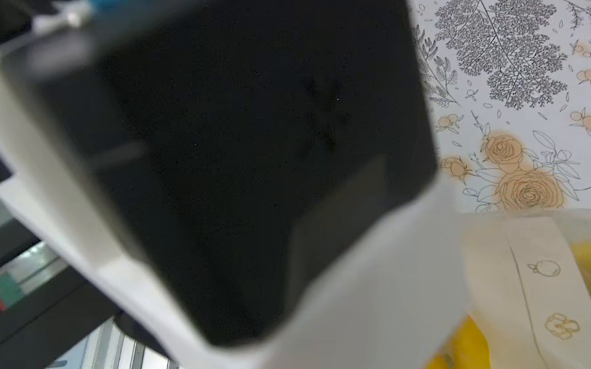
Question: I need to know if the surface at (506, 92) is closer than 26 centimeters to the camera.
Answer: No.

